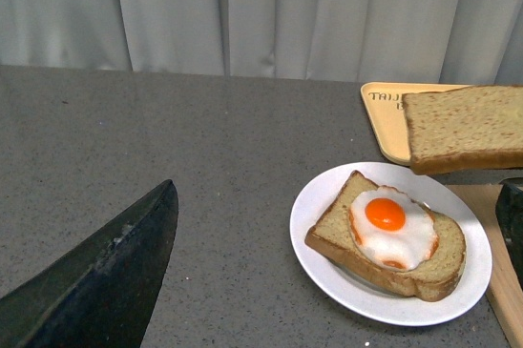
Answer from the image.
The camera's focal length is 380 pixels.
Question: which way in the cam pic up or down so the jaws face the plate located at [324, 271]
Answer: down

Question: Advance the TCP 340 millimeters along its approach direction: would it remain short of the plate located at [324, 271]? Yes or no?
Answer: no

